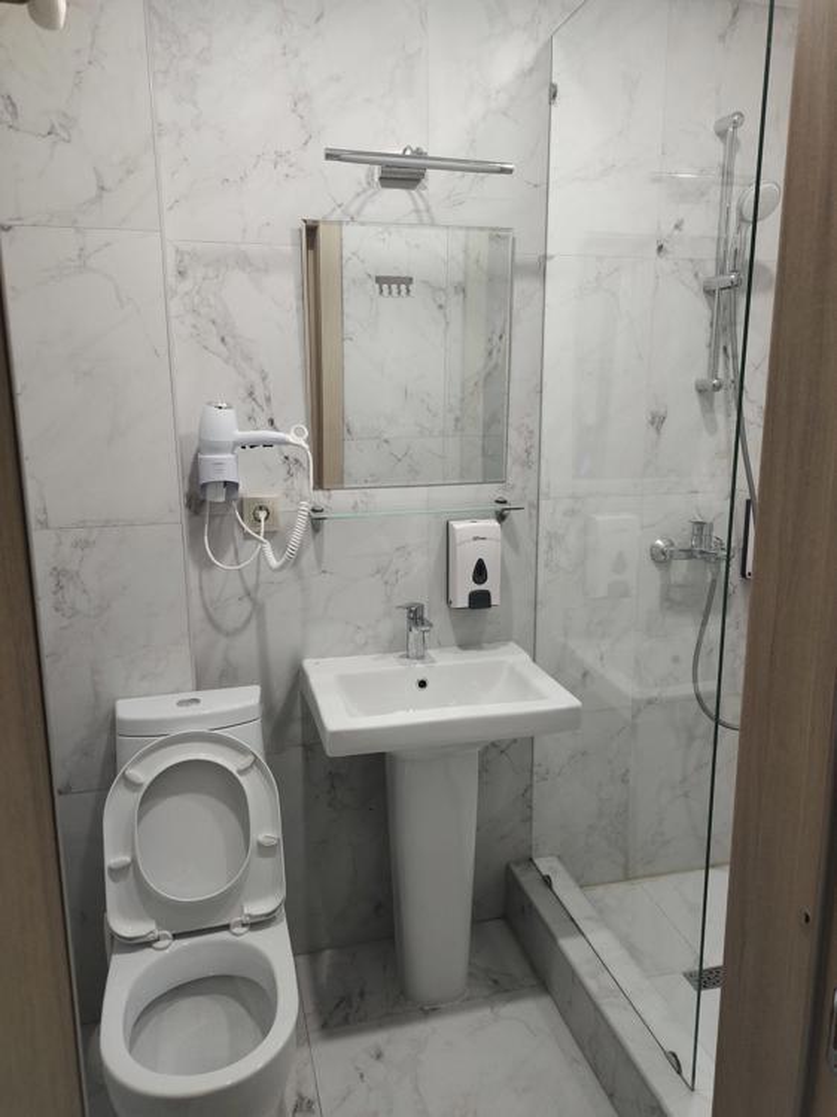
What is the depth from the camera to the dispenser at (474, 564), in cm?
201.9
